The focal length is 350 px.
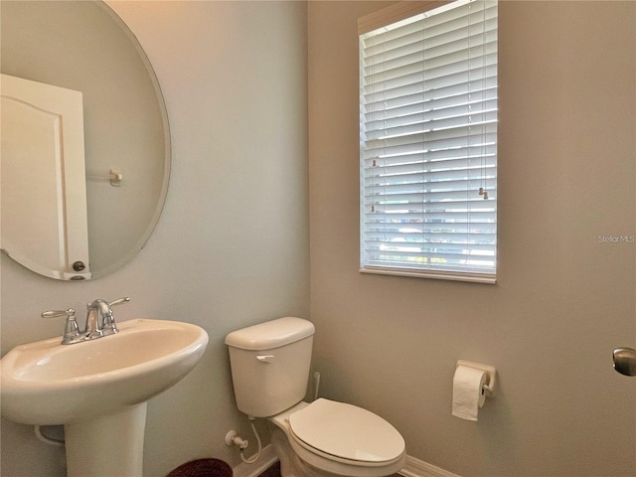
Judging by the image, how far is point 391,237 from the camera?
1.73 m

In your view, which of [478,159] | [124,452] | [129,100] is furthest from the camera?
[478,159]

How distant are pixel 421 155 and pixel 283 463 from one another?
5.11 ft

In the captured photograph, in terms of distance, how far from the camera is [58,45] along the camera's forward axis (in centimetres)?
107

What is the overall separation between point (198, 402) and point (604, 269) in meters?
1.61

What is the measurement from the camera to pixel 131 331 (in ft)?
3.66

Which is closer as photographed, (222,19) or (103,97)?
(103,97)

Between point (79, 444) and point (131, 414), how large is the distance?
143 mm

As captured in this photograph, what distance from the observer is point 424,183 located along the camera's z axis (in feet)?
5.25

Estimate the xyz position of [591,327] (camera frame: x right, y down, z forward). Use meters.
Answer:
(0.97, 0.31, 1.23)

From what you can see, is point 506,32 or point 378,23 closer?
point 506,32

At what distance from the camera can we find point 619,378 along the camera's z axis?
119 centimetres

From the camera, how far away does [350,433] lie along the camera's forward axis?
129 centimetres

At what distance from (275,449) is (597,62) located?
6.63 ft

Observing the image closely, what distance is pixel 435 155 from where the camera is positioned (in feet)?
5.14

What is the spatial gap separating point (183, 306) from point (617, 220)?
1595 millimetres

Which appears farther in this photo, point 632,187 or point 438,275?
point 438,275

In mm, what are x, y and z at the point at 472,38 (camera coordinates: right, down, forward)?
(640, -829, 1440)

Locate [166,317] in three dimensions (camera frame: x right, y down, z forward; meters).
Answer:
(-0.58, 0.30, 1.33)

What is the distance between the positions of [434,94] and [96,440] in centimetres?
177

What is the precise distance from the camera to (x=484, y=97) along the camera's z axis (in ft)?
4.67

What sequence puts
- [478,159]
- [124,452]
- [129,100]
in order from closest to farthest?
[124,452] < [129,100] < [478,159]

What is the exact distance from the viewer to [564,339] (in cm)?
128
